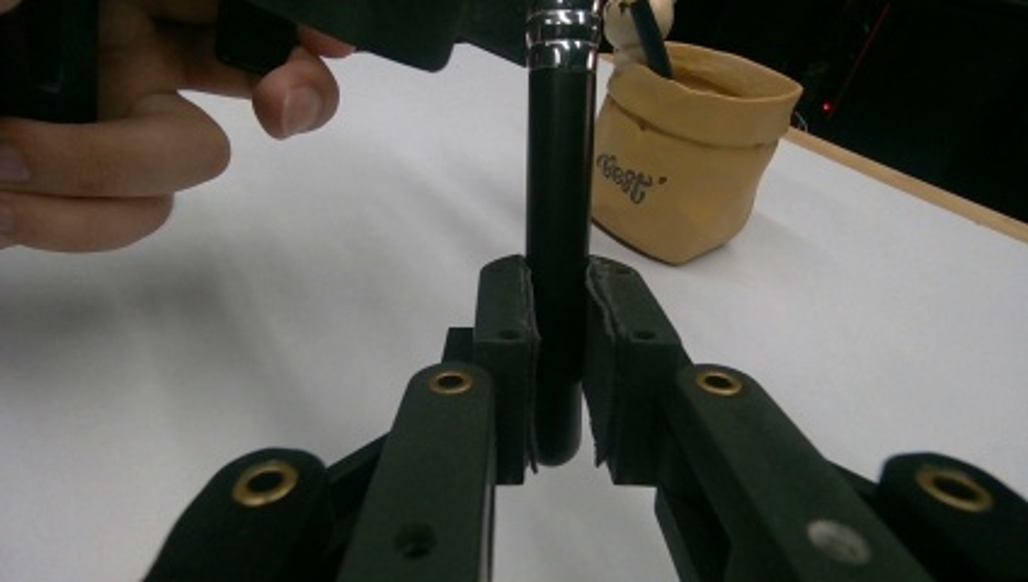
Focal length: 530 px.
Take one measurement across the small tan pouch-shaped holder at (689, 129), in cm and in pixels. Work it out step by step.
True size ~ 10.2 cm
Edges: (639, 251), (719, 51)
Size in pixels = sqrt((719 - 639)**2 + (251 - 51)**2) = 215 px
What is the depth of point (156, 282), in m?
0.193
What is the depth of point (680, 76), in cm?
24.8
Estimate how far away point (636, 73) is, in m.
0.214
